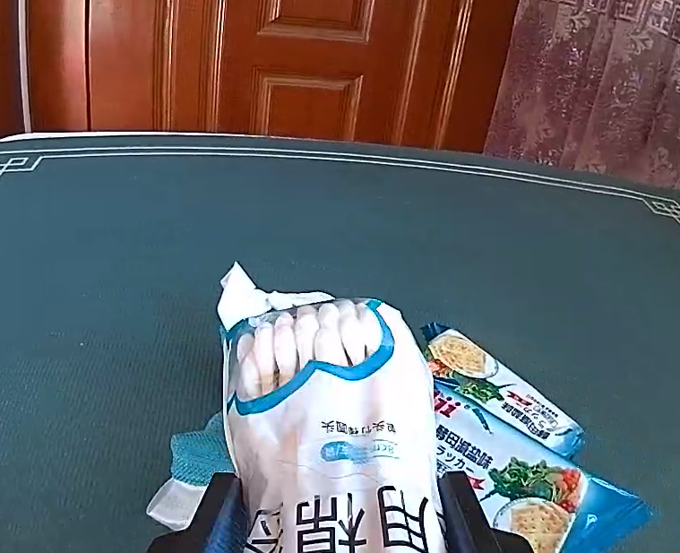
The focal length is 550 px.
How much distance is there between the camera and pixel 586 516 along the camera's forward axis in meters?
0.170

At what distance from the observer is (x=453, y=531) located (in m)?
0.092

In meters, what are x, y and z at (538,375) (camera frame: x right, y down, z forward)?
(0.104, 0.050, 0.271)

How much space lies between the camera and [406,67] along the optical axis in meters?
0.928

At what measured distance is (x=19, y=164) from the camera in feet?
1.275

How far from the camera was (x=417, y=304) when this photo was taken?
30.5 cm

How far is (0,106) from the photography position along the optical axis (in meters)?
0.761

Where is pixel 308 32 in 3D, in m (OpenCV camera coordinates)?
(-0.053, -0.415, 0.871)

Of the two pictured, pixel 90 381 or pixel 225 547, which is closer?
pixel 225 547

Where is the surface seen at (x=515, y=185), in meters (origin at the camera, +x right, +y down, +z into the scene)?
(0.152, -0.082, 0.461)

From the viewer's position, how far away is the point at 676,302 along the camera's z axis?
35.3 cm

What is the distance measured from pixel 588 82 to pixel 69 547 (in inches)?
26.59

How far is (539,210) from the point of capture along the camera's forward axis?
0.429 metres

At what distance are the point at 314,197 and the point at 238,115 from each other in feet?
1.986

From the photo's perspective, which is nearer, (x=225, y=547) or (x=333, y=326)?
(x=225, y=547)

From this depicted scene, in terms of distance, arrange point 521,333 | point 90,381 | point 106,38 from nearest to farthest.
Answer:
point 90,381, point 521,333, point 106,38

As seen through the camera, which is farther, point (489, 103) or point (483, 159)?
point (489, 103)

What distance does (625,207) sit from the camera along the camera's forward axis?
47.0 cm

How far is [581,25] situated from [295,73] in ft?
1.598

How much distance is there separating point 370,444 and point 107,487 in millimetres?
137

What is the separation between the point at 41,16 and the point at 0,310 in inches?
30.79

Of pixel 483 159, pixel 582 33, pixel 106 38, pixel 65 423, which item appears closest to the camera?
pixel 65 423

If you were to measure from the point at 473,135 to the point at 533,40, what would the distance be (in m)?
0.291
